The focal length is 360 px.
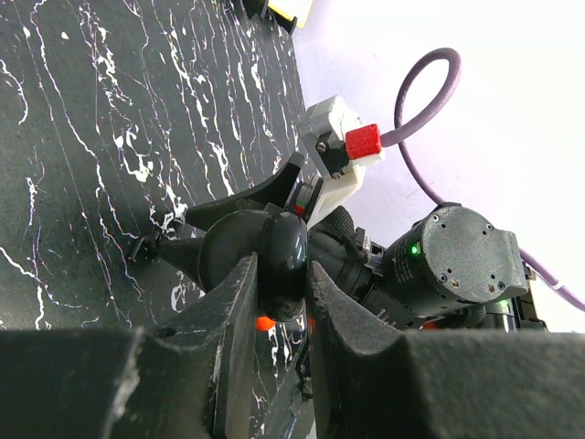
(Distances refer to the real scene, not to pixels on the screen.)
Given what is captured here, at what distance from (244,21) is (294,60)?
0.759 feet

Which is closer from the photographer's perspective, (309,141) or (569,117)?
(309,141)

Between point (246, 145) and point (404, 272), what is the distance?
0.31m

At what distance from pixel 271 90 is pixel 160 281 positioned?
39.7 centimetres

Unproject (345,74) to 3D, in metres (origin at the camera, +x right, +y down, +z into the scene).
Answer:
(0.123, -0.307, 0.744)

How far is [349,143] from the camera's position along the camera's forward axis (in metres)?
0.19

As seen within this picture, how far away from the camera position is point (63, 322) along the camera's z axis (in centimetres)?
21.0

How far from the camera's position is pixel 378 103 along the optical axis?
0.74 m

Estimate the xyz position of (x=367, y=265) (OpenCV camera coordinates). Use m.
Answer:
(0.058, 0.031, 0.255)

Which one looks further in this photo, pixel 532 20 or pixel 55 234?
pixel 532 20

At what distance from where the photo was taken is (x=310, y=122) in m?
0.21

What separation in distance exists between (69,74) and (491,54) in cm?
70.1

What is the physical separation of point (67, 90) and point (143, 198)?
3.59 inches

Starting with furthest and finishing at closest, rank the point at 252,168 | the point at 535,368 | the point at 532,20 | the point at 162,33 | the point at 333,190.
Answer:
the point at 532,20 > the point at 252,168 > the point at 162,33 > the point at 333,190 > the point at 535,368

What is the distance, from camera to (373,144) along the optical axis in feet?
0.62

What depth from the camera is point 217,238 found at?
18.9cm

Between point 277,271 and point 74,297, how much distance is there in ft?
0.50

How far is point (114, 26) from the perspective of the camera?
0.28m

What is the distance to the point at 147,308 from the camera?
10.80 inches

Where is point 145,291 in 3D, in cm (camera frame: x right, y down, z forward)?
(-10.8, 5.3, 27.4)

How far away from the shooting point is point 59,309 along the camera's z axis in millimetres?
209

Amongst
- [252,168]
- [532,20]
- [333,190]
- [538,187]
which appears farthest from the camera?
[538,187]
